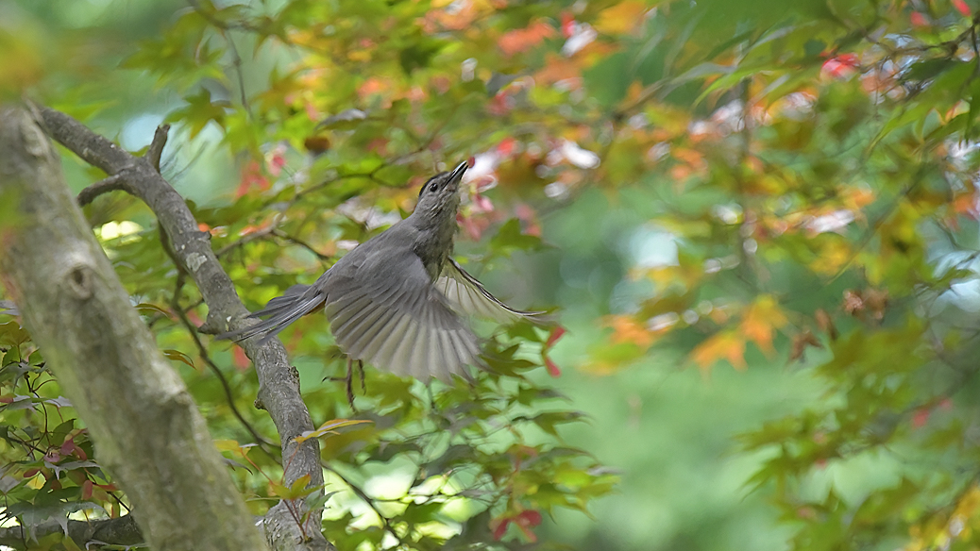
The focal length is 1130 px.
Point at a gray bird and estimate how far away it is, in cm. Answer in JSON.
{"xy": [397, 293], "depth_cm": 82.5}
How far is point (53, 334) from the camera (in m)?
0.435
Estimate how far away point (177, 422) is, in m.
0.443
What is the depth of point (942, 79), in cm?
71.9
